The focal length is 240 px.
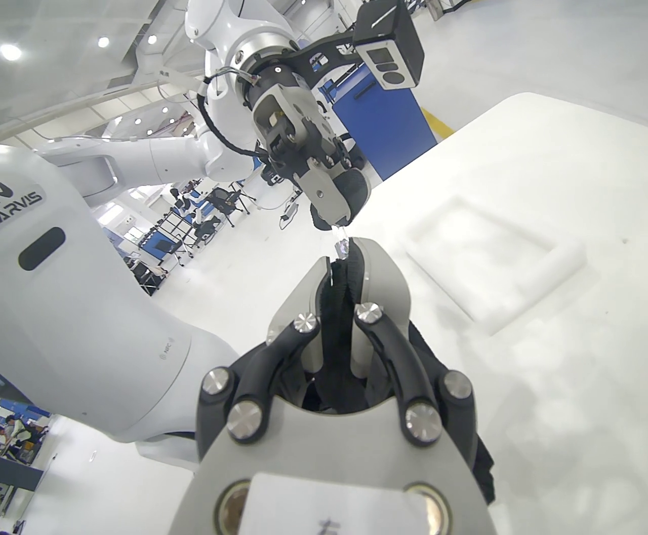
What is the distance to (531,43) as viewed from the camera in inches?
80.11

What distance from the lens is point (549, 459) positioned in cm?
21.6

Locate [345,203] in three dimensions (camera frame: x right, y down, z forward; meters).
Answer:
(0.015, -0.040, 0.186)

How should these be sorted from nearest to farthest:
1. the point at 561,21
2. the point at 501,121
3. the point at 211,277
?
1. the point at 501,121
2. the point at 561,21
3. the point at 211,277

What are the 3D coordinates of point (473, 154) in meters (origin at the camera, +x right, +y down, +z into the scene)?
(0.350, -0.242, 0.566)

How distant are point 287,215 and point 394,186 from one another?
2444mm

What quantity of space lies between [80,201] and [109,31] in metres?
5.962

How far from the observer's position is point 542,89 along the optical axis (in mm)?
1578

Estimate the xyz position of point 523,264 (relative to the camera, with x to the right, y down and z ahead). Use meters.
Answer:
(0.288, 0.011, 0.347)

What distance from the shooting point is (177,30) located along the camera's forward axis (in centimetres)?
474.9

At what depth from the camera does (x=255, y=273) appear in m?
2.657

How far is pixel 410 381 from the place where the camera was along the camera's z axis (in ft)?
0.214

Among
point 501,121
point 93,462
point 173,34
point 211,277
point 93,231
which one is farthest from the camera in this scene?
point 173,34

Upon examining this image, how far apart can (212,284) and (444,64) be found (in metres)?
4.211

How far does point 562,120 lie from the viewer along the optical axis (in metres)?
0.453

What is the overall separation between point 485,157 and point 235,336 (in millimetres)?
2169

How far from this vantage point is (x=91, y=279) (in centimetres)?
32.5

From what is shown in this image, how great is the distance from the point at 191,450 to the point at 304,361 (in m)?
0.533

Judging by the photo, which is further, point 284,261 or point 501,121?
point 284,261

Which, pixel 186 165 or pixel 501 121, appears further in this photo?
pixel 501 121

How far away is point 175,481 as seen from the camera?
1478 millimetres

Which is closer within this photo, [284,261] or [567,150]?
[567,150]

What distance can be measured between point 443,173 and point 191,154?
56.3 centimetres
